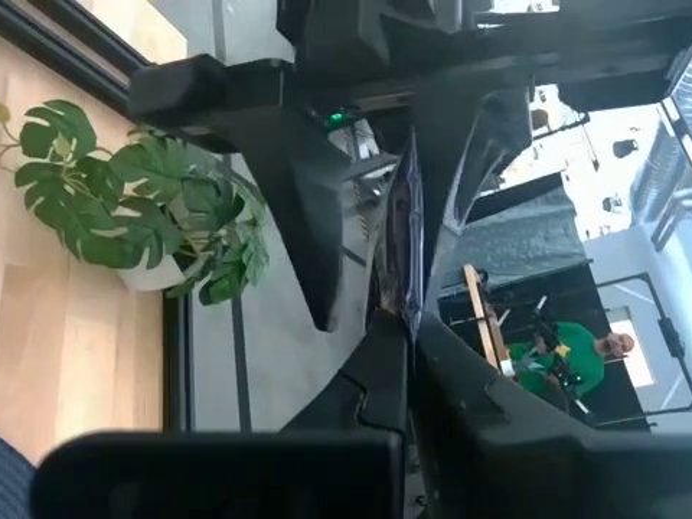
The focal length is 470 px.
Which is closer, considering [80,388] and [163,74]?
[163,74]

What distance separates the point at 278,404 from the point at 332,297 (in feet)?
6.298

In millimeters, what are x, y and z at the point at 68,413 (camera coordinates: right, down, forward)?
(-200, 111, 338)

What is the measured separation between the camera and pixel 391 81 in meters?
0.161

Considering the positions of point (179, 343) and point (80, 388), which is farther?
point (179, 343)

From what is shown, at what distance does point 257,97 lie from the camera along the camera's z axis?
0.165m

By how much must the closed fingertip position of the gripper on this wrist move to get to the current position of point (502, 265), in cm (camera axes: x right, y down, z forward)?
(124.0, 3.3, 363.7)

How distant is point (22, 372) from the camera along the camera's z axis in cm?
31.6

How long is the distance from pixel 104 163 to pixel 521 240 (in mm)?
3807

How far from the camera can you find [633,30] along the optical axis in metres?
0.126

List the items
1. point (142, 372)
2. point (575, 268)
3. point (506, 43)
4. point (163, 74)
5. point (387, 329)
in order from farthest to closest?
1. point (575, 268)
2. point (142, 372)
3. point (163, 74)
4. point (506, 43)
5. point (387, 329)

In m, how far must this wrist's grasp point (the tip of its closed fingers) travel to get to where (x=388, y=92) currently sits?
0.095

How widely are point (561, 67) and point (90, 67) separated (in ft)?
1.427

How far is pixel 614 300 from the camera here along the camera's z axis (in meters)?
3.351

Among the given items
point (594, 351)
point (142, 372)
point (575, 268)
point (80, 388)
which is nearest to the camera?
point (80, 388)

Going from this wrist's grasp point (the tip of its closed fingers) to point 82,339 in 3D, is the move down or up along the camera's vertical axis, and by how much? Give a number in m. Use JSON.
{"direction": "down", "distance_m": 0.044}

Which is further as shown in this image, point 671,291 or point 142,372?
point 671,291

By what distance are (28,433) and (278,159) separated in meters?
0.281

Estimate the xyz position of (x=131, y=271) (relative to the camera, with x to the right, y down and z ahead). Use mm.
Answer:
(-176, 10, 388)

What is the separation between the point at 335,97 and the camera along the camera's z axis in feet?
0.564

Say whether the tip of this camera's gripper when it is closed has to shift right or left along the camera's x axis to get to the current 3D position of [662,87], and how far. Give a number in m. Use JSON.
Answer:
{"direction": "right", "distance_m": 0.084}

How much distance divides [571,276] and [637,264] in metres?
0.469

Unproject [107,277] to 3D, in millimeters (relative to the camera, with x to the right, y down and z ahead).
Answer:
(-204, 15, 403)

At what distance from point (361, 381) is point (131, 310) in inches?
15.66

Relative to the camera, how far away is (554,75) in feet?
0.477

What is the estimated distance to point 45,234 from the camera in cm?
35.9

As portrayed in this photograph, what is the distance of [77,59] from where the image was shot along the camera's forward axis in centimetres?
41.9
